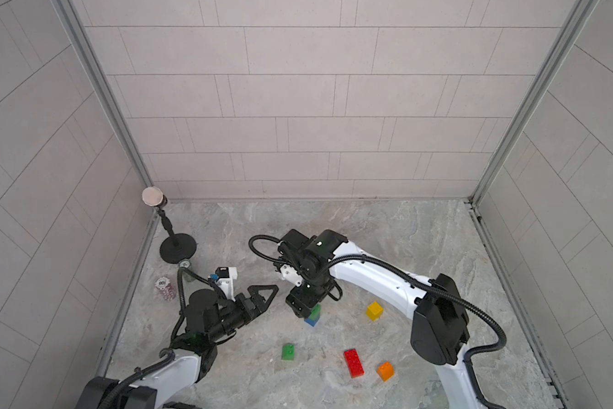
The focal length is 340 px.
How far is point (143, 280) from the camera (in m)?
0.997
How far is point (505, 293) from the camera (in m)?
0.977
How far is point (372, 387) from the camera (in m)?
0.813
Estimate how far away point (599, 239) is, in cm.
75.8
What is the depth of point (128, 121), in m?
0.998
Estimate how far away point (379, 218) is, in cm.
116.6
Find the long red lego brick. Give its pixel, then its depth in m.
(352, 357), 0.842 m
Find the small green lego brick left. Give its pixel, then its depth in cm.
(288, 352), 84.6 cm
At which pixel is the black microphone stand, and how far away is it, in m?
(180, 248), 1.060 m
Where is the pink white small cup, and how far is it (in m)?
(169, 293), 0.934 m
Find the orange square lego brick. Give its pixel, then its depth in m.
(386, 371), 0.822 m
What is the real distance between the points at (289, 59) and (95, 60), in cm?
49.2
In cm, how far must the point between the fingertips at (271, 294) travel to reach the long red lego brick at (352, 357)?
25.8
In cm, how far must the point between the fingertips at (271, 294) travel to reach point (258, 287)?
8.4
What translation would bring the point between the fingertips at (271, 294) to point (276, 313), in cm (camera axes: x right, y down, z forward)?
0.4, 7.4, 10.4
